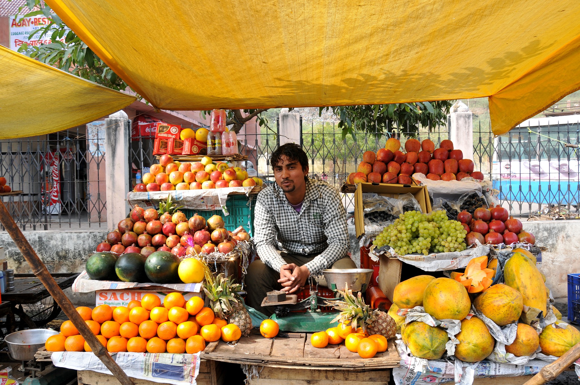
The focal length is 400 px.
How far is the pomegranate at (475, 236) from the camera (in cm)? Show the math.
Endpoints: (464, 238), (484, 238)
Actual size ≈ 17.1 cm
Size in the image = 484 − 464 = 20 px
Depth = focal length × actual size / size in the image = 400 × 17.1 / 20 = 342.0 cm
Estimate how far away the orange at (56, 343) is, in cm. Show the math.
Endpoints: (45, 342), (64, 342)
Actual size ≈ 12.1 cm
Size in the image = 64 − 45 = 19 px
Depth = focal length × actual size / size in the image = 400 × 12.1 / 19 = 254.7 cm
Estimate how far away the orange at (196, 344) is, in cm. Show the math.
Endpoints: (185, 344), (205, 344)
Actual size ≈ 12.0 cm
Size in the image = 205 − 185 = 20 px
Depth = focal length × actual size / size in the image = 400 × 12.0 / 20 = 240.0 cm
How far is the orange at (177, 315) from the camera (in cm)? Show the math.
Endpoints: (168, 315), (188, 315)
Actual size ≈ 13.2 cm
Size in the image = 188 − 168 = 20 px
Depth = focal length × actual size / size in the image = 400 × 13.2 / 20 = 264.0 cm
